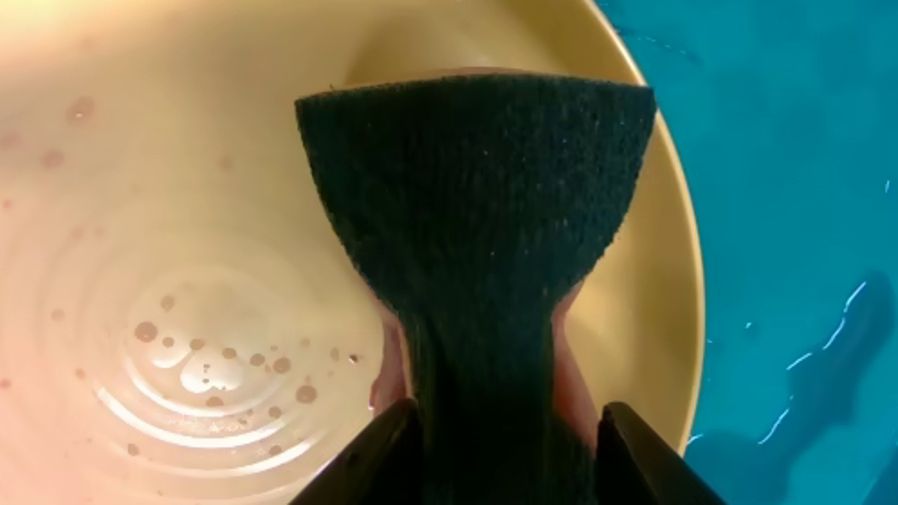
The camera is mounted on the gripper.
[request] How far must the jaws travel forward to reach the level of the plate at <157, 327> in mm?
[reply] 22
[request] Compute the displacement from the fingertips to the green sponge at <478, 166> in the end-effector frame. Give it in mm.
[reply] 3 left, 47 up, 5 back
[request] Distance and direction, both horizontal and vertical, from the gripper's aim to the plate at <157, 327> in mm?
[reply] 68 left, 5 up
